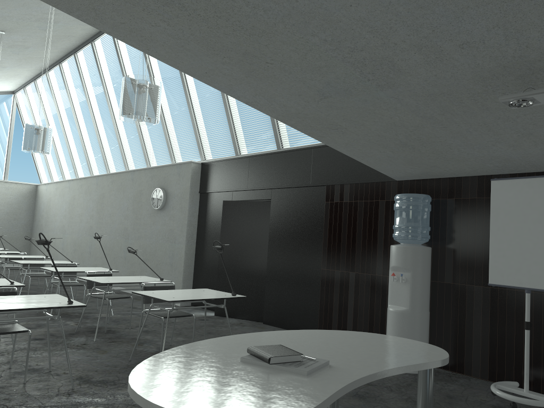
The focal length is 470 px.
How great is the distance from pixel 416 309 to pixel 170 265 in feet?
16.4

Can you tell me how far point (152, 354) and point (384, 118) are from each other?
3.26 m

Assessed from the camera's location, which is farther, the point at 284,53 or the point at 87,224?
the point at 87,224

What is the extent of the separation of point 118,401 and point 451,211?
361 centimetres

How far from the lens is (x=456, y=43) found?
2.58m

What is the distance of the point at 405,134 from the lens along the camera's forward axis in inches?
157

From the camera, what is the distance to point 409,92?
3.23m

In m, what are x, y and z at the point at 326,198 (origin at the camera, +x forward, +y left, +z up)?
(6.18, -0.72, 0.07)

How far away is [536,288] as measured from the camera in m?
3.90

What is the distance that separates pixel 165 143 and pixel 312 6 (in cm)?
712

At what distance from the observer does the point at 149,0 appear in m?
2.69

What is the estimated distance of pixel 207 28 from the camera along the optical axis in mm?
2868

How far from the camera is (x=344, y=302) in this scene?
5.82m

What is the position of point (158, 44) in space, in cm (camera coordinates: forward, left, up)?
(317, 76, 107)

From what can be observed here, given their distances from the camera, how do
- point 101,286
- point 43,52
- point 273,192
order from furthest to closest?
point 43,52, point 273,192, point 101,286

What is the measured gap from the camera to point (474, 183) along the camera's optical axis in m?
4.77

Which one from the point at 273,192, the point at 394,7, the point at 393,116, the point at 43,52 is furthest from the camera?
the point at 43,52

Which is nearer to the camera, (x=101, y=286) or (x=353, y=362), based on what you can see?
(x=353, y=362)

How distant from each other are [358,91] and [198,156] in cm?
555

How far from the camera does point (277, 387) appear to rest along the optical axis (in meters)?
1.61

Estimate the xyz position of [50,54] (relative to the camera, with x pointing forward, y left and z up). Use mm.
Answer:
(11041, 5185, 3492)

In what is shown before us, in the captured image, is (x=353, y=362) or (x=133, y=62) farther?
(x=133, y=62)

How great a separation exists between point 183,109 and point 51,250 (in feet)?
23.4
